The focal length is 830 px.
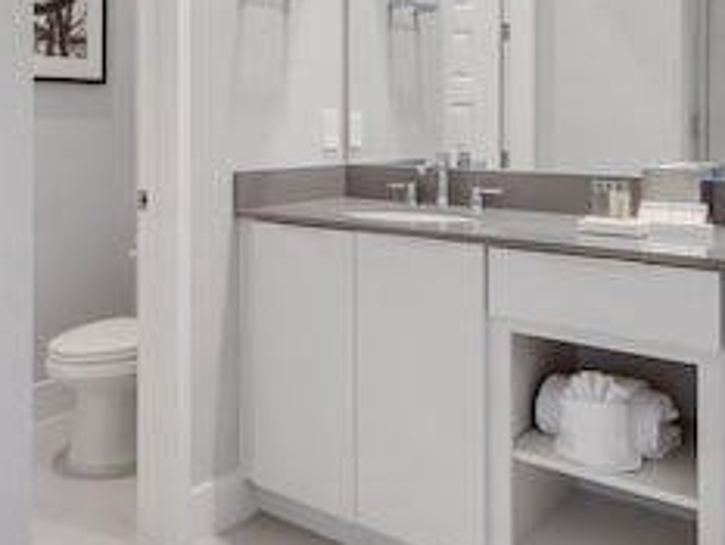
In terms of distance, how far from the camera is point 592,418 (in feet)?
6.23

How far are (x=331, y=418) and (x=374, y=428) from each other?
128 millimetres

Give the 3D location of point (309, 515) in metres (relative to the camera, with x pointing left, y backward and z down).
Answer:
(0.16, -2.32, 0.61)

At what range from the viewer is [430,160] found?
8.19 ft

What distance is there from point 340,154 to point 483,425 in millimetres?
983

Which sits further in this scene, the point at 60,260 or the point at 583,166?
the point at 60,260

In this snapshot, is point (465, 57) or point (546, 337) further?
point (465, 57)

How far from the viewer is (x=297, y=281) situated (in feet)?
7.16

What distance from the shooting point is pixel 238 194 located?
224cm

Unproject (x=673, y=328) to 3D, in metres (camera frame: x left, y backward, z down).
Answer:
(-0.54, -1.71, 0.08)

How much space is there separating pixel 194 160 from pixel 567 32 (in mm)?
1051

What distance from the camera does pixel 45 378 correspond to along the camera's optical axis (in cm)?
286

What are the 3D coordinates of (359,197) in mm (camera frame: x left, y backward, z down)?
(27, -2596, -240)

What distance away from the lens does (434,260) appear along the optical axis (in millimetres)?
1955

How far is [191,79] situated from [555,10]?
101 cm

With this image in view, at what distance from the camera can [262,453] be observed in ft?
7.53

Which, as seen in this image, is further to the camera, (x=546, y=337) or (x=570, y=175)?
(x=570, y=175)

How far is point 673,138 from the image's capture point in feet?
7.07

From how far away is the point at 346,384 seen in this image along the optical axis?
2127 mm

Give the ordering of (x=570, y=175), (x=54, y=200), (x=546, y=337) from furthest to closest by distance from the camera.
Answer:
(x=54, y=200)
(x=570, y=175)
(x=546, y=337)

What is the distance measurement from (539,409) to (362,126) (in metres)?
1.00

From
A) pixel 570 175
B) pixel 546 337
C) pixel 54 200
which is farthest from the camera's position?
pixel 54 200

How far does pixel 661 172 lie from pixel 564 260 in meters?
0.42
